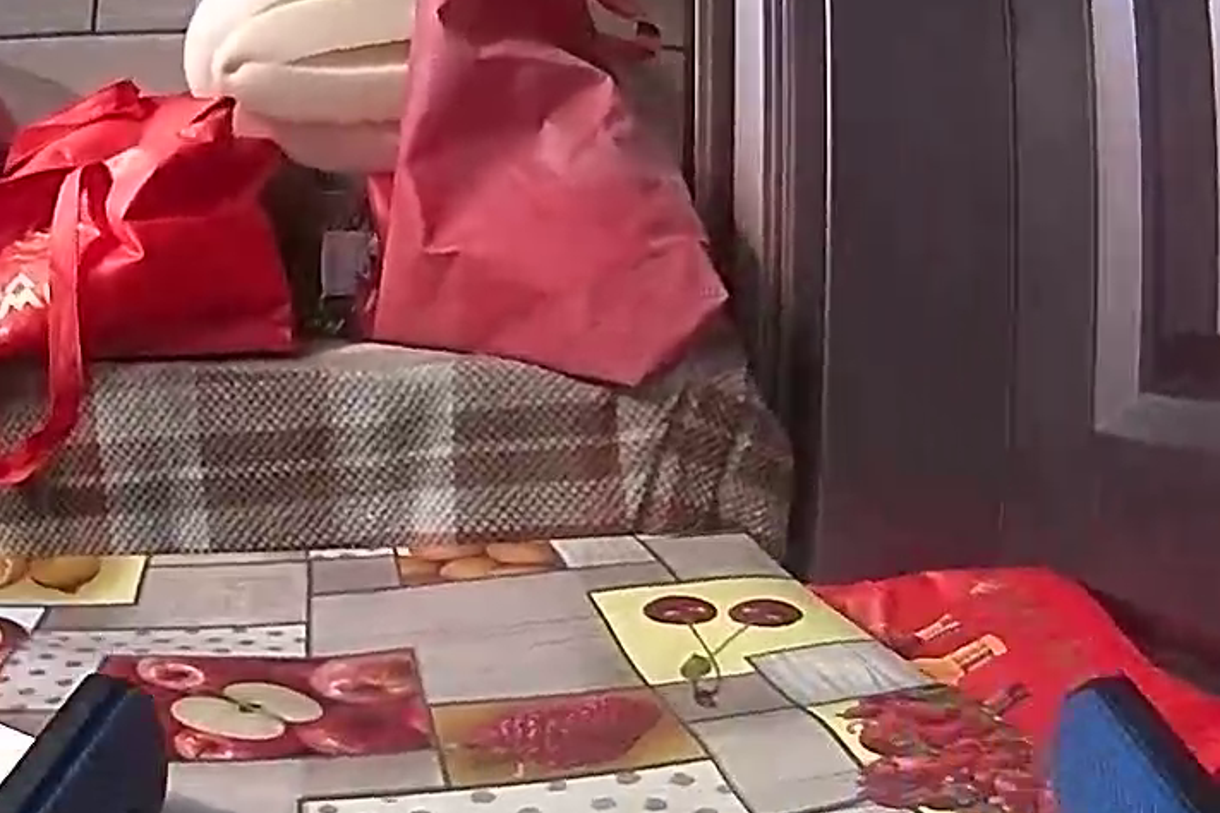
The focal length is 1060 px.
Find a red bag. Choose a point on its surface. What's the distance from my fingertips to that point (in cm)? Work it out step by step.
Where the fingertips would meet: at (616, 669), depth ~ 12.9 cm
Red bag: at (539, 223), depth ~ 78.3 cm
Ahead = object depth - fingertip depth = 78.3 - 12.9 = 65.4 cm
Right of the fingertips ~ -5.2 cm
Down from the fingertips ~ -15.1 cm
Distance = sqrt(ahead**2 + right**2 + down**2) = sqrt(65.4**2 + (-5.2)**2 + (-15.1)**2) = 67.3 cm
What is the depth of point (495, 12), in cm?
80.9
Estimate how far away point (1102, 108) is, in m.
0.740
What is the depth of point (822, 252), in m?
0.835
